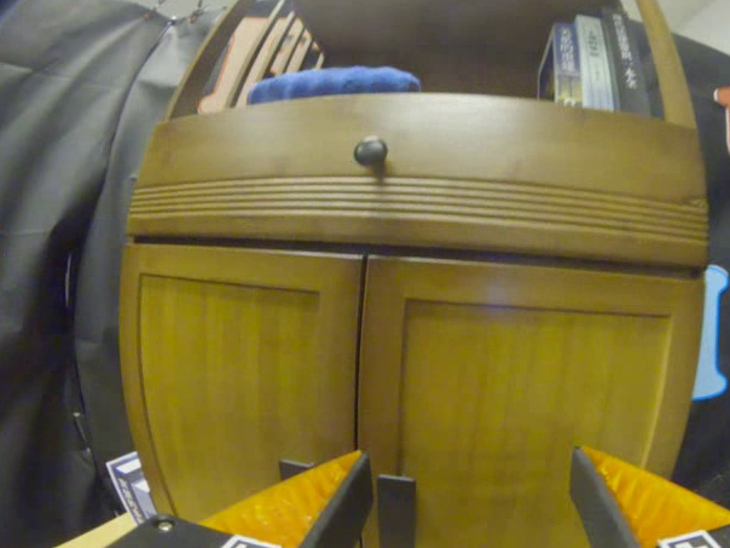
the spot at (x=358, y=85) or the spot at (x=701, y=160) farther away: The spot at (x=358, y=85)
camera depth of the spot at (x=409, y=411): 273 mm
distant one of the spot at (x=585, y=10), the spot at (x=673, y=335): The spot at (x=585, y=10)
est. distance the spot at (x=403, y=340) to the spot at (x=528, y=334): 91 mm
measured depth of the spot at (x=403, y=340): 277 mm
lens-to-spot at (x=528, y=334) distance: 255 mm
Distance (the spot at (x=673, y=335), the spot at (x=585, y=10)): 632 mm
